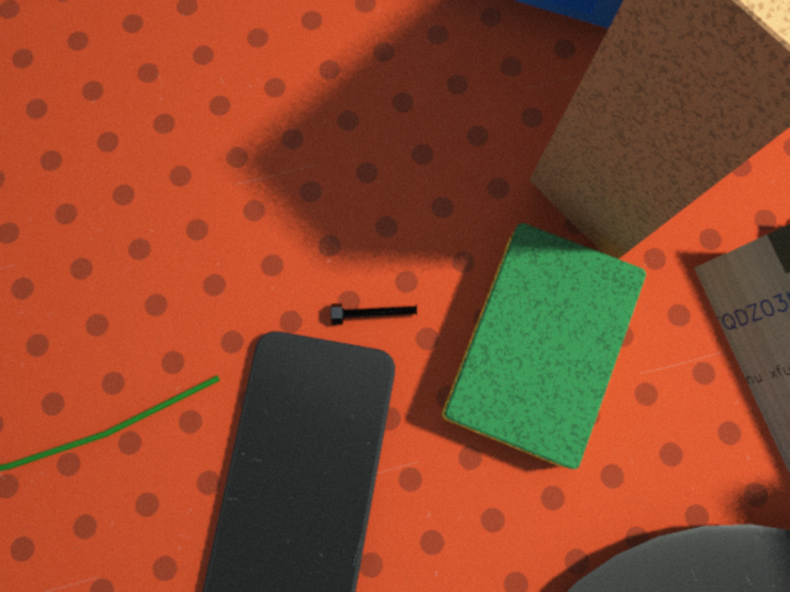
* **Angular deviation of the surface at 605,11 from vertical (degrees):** 0
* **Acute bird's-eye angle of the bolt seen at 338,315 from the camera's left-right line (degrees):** 3
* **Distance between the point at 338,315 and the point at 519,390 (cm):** 9.2
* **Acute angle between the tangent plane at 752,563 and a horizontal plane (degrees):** 8
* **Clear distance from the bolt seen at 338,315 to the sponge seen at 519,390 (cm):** 2.8
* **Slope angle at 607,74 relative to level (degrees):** 90
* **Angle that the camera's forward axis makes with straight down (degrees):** 10
